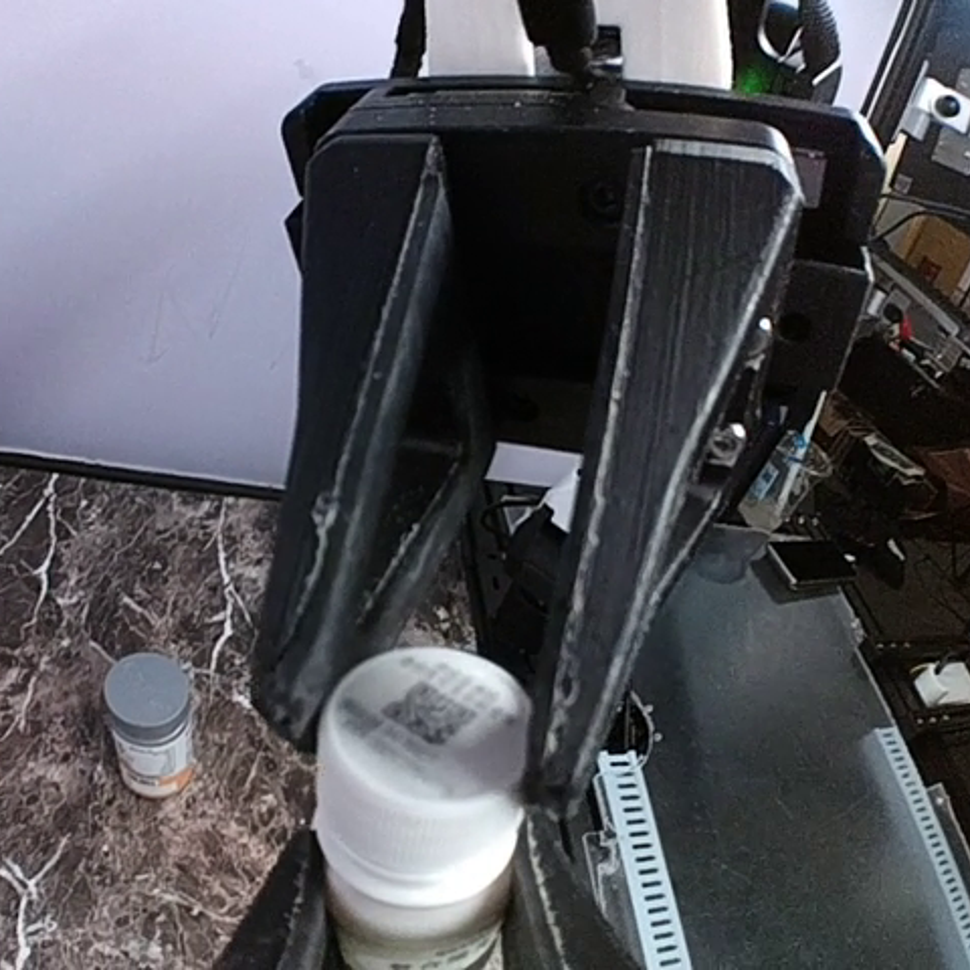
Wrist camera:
camera to the small white bottle seen at 419,813 distance pls
Answer in inches.
Answer: 2.5 inches
Depth to the square black QR-style code, please. Answer in inches.
Answer: 2.9 inches
In the image from the wrist camera, what shift lines the gripper up on the small white bottle seen at 419,813 (inches)?
Answer: 0.0 inches left / 1.2 inches up
